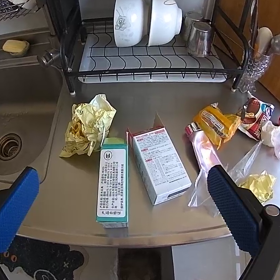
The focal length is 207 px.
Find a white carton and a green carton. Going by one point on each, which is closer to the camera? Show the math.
White carton: at (160, 162), depth ≈ 31.1 cm
Green carton: at (113, 182), depth ≈ 27.0 cm
Depths: 27.0 < 31.1
Closer: green carton
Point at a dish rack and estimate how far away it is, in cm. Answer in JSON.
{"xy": [152, 73], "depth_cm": 46.2}
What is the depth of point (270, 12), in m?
0.37
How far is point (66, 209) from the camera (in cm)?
31.9
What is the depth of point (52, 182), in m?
0.35
